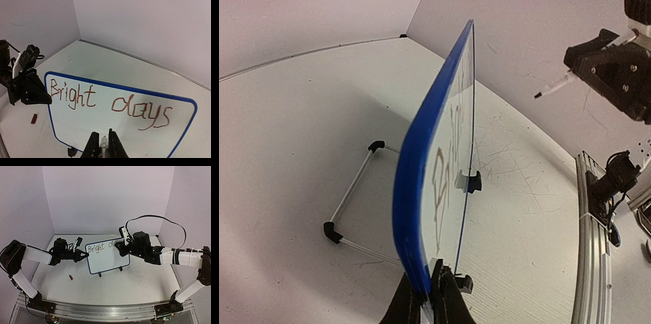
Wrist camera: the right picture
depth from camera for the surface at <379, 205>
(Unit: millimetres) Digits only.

273

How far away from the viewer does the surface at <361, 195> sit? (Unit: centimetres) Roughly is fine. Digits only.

27

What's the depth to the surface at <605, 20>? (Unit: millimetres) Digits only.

439

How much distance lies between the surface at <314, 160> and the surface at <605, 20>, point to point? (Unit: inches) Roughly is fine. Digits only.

31

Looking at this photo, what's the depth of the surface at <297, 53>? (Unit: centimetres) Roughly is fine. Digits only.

44

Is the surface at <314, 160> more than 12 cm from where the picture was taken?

yes

